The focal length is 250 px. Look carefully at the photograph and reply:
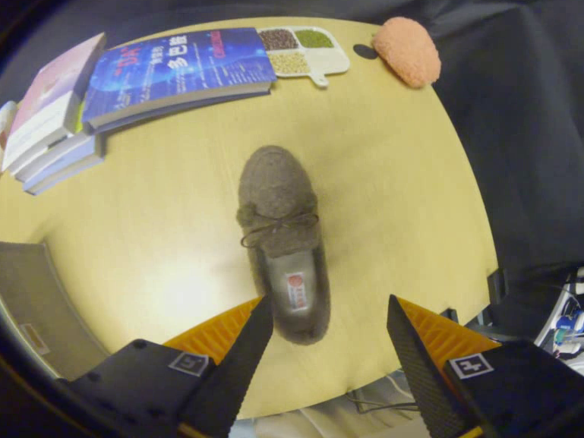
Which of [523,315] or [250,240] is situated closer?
[250,240]

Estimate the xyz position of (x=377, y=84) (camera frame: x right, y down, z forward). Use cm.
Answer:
(14.8, -29.0, 38.1)

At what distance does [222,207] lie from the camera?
292 mm

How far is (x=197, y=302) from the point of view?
0.864ft

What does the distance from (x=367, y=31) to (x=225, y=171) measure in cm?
54.0

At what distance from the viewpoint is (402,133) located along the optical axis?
1.210 ft

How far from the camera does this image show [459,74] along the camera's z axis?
2.025ft

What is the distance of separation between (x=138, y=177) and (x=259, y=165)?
0.171 metres

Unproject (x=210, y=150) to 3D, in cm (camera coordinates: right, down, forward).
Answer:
(-10.8, -9.8, 30.1)

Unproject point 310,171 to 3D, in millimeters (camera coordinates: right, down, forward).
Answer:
(23, -71, 323)

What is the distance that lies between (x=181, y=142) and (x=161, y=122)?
0.182ft

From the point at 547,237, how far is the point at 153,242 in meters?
1.207

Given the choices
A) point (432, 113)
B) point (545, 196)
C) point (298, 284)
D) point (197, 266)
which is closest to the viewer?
point (298, 284)

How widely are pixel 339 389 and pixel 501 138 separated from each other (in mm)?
988

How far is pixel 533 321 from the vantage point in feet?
2.274

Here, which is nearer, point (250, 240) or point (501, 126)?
point (250, 240)

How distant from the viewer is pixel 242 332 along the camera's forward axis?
0.349 ft

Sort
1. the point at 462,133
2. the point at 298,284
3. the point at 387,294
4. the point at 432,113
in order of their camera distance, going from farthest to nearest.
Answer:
the point at 462,133, the point at 432,113, the point at 387,294, the point at 298,284

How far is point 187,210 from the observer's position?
0.283 m

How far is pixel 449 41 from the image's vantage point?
20.70 inches

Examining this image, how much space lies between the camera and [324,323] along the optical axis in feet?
0.726

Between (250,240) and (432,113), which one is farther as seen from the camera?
(432,113)

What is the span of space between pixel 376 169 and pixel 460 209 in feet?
0.631
